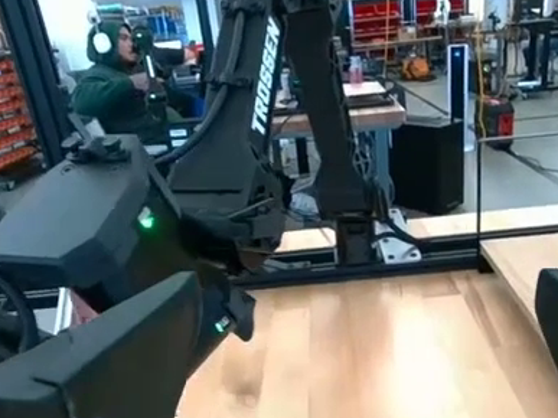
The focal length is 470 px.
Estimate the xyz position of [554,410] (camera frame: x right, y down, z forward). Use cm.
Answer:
(23.5, 17.2, 37.7)

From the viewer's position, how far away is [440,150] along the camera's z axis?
2392mm

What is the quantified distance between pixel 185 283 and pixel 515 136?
3.877 m

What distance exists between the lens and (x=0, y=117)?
433.6 cm

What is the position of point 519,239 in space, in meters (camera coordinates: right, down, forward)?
(0.311, 0.040, 0.580)

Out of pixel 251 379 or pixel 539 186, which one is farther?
pixel 539 186

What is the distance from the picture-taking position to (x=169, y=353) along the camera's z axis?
0.292ft

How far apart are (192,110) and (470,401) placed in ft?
8.017

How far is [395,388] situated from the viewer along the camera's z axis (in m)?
0.437

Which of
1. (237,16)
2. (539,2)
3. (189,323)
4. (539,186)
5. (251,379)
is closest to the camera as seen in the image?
(189,323)

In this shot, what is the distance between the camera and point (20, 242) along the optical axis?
202 mm

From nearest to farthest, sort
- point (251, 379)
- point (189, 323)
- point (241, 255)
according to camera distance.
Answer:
1. point (189, 323)
2. point (241, 255)
3. point (251, 379)

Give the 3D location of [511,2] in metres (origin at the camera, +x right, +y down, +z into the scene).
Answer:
(2.183, -1.946, 4.227)

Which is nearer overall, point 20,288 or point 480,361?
point 20,288

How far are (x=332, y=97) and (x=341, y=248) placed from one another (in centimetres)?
23.2

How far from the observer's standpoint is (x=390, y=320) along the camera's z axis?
538mm

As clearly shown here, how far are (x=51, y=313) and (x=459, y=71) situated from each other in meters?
3.624

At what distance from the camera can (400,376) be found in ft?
1.470

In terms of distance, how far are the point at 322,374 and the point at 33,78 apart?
487mm

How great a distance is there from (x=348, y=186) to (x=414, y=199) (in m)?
2.102

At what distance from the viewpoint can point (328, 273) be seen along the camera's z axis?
64.0cm

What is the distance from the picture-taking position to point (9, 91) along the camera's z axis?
440.1 cm
